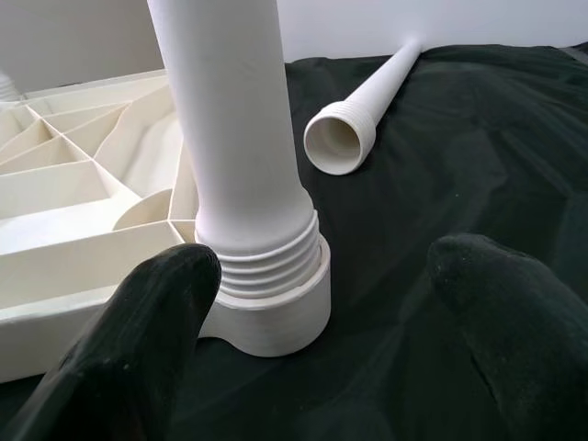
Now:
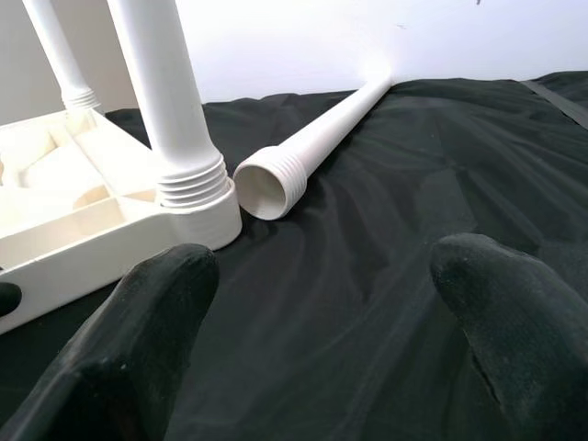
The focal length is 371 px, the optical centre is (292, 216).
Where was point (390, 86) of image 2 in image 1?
[421, 52]
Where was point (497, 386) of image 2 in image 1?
on the gripper
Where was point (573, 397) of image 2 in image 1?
on the gripper
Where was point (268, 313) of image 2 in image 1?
hidden
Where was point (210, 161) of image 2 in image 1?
moved
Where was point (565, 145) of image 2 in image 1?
out of view
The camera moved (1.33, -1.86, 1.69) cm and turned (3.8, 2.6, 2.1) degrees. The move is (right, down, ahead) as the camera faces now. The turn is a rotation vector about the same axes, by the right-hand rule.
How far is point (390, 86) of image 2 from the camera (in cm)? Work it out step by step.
Same point in image 1: (421, 52)
Lens distortion: small
Corrected for the turn = (421, 52) rotated by (-3.8, -2.6, -2.1) degrees = (394, 79)
Parallax in y = 79 - 86 = -7 px, too small to triangulate
Depth by eye ≈ 52.4 cm
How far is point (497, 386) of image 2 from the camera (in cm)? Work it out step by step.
Same point in image 1: it moves with the camera, so can't triangulate
Depth by eye ≈ 7.6 cm
